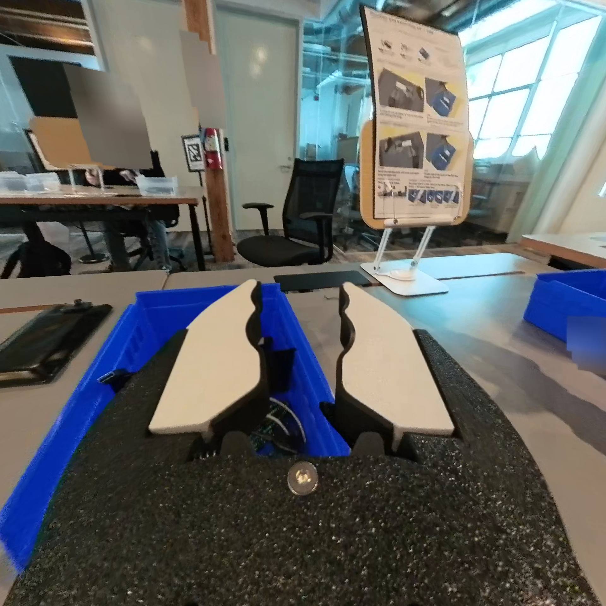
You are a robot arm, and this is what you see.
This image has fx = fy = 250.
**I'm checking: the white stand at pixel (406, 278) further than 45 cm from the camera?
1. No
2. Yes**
2

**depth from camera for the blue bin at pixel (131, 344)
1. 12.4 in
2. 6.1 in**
1

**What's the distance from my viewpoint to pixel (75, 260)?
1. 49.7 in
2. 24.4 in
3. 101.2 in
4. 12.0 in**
3

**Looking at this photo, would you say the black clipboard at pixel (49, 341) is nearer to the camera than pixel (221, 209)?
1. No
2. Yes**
2

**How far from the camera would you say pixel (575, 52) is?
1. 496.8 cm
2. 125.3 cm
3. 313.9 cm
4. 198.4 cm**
3

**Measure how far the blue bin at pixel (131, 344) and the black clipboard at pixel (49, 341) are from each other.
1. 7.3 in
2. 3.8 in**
1

